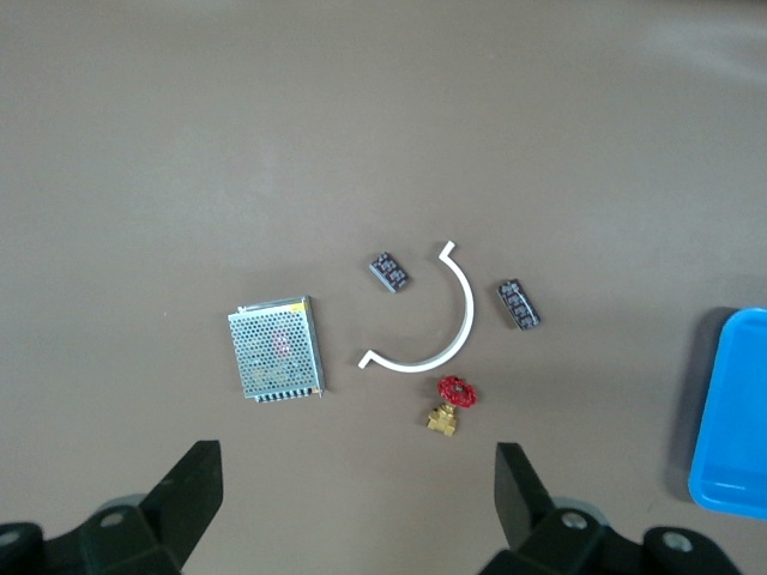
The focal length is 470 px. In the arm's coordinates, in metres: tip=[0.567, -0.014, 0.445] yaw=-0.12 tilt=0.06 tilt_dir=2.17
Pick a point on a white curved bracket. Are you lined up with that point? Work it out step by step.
White curved bracket: at (409, 368)
Spot straight below the gripper: (392, 323)
Gap right in the image ≈ 0.021 m
Gap up in the image ≈ -0.057 m
Image right, in the arm's axes = (cos(yaw), sin(yaw)) = (cos(-0.12), sin(-0.12)) = (0.993, -0.120)
Image up, in the arm's axes = (-sin(yaw), cos(yaw)) = (0.120, 0.993)
Move = gap right × image right + gap up × image up = 0.021 × (0.993, -0.120) + (-0.057) × (0.120, 0.993) = (0.014, -0.059) m
Target = tip + move = (0.567, -0.014) + (0.014, -0.059) = (0.581, -0.073) m
Distance to move = √(0.014² + (-0.059)²) = 0.061 m
Lined up (within 0.02 m)? 0.061 ≥ 0.02, so no
